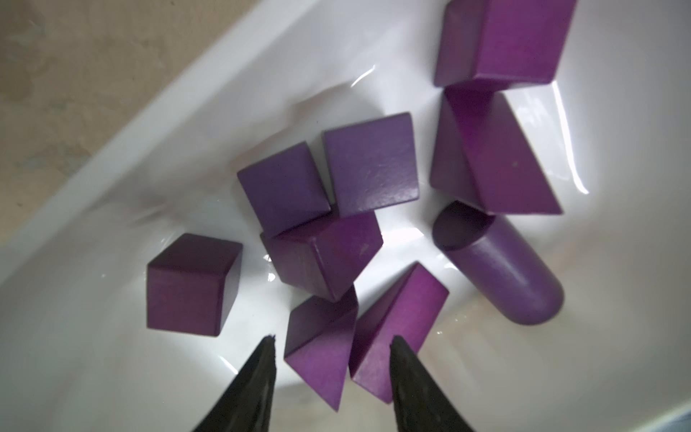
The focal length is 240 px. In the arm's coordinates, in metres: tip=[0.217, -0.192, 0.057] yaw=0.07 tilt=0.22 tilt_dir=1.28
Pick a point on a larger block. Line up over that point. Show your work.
Larger block: pixel (502, 38)
Where the gripper would land: (332, 326)
Error right in the image: about 0.053 m
Error up in the image: about 0.102 m
Image right, in the arm's axes = (cos(yaw), sin(yaw)) = (cos(0.07), sin(0.07)) = (0.998, 0.070)
Image up, in the arm's axes = (-sin(yaw), cos(yaw)) = (-0.070, 0.998)
Move = error right * image right + error up * image up = 0.053 * (0.998, 0.070) + 0.102 * (-0.070, 0.998) = (0.046, 0.106) m
Goal = tip + move = (0.217, -0.192) + (0.046, 0.106) = (0.263, -0.086) m
Length of the move = sqrt(0.046^2 + 0.106^2) = 0.116 m
Already lined up (within 0.02 m)? 0.116 >= 0.02, so no
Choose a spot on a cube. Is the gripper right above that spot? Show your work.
Cube: pixel (193, 273)
Where the gripper would land: (332, 326)
Error right in the image: about -0.053 m
Error up in the image: about 0.027 m
Image right, in the arm's axes = (cos(yaw), sin(yaw)) = (cos(0.07), sin(0.07)) = (0.998, 0.070)
Image up, in the arm's axes = (-sin(yaw), cos(yaw)) = (-0.070, 0.998)
Move = error right * image right + error up * image up = -0.053 * (0.998, 0.070) + 0.027 * (-0.070, 0.998) = (-0.055, 0.023) m
Goal = tip + move = (0.217, -0.192) + (-0.055, 0.023) = (0.162, -0.169) m
Length of the move = sqrt((-0.055)^2 + 0.023^2) = 0.060 m
Lined up (within 0.02 m)? 0.060 >= 0.02, so no
